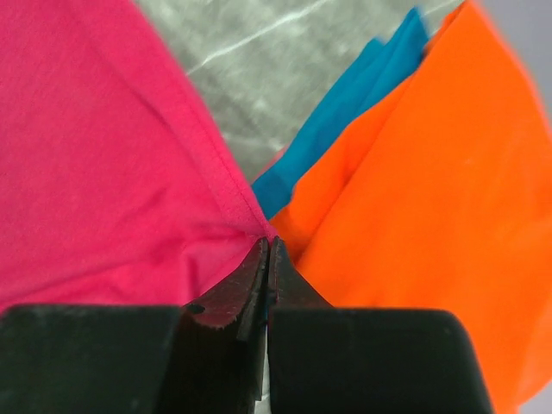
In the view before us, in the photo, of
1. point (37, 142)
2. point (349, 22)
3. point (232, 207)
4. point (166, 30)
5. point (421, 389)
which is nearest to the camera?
point (421, 389)

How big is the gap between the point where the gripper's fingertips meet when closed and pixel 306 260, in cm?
3.1

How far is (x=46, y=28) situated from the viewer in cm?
18.8

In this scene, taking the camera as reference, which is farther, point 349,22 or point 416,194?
point 349,22

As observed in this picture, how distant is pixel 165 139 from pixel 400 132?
0.443ft

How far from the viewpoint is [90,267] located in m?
0.18

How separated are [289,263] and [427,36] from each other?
0.19 meters

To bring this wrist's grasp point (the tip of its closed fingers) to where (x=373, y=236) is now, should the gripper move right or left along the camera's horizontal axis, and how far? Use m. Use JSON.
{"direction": "right", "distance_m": 0.054}

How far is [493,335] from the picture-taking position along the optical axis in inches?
8.65

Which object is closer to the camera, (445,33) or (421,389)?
(421,389)

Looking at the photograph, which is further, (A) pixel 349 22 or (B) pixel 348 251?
(A) pixel 349 22

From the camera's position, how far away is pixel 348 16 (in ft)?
0.84

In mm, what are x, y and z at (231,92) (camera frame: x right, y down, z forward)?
(-35, -78, 234)

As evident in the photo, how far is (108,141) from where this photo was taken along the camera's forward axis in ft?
0.65

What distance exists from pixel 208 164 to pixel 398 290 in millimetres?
128

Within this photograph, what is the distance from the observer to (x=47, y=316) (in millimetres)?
33

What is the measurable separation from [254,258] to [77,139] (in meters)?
0.14

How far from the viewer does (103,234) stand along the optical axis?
0.19 meters

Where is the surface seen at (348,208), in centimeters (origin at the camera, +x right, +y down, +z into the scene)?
(3.5, 0.2, 17.8)

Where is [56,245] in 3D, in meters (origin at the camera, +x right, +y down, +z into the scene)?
(-0.125, 0.022, 0.186)

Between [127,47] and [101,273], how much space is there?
5.11 inches

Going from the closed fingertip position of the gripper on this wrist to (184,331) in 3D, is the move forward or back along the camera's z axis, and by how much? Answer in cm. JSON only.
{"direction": "back", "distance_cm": 11.4}

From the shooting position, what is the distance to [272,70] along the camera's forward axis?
0.793 ft

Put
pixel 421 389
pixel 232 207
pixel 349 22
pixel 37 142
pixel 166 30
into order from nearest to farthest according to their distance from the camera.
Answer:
pixel 421 389 → pixel 232 207 → pixel 37 142 → pixel 166 30 → pixel 349 22

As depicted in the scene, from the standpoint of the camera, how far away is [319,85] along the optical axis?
0.838 feet

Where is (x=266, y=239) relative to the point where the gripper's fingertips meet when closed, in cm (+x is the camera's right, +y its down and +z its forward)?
(-0.2, -0.4, -0.2)

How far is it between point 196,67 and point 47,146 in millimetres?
101
